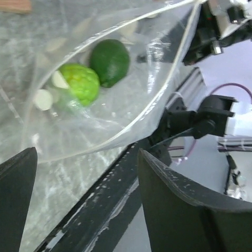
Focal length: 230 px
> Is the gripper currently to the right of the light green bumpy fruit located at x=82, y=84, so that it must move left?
Yes.
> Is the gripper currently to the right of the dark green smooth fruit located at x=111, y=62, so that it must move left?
No.
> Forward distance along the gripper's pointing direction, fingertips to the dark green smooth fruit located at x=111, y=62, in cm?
About 21.6 cm, forward only.
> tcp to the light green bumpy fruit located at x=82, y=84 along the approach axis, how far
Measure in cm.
Looks like 16.0 cm.
